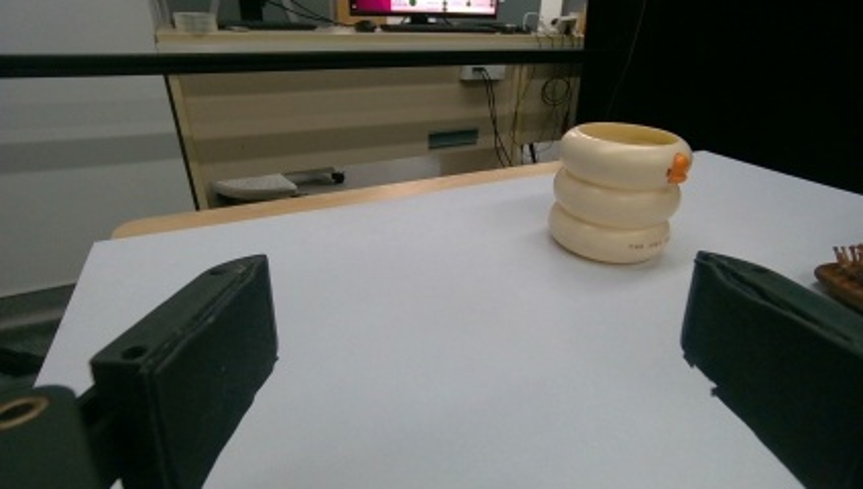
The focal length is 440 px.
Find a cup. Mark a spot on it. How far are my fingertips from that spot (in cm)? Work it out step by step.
Where the fingertips would meet: at (469, 273), depth ≈ 11.4 cm
Cup: at (617, 190), depth ≈ 33.7 cm
Ahead = object depth - fingertip depth = 33.7 - 11.4 = 22.3 cm
Right of the fingertips ≈ 13.2 cm
Down from the fingertips ≈ -4.9 cm
Straight-line distance = sqrt(ahead^2 + right^2 + down^2) = sqrt(22.3^2 + 13.2^2 + (-4.9)^2) = 26.4 cm
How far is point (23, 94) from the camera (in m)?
1.08
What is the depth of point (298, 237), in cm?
39.9
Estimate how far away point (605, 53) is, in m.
1.42
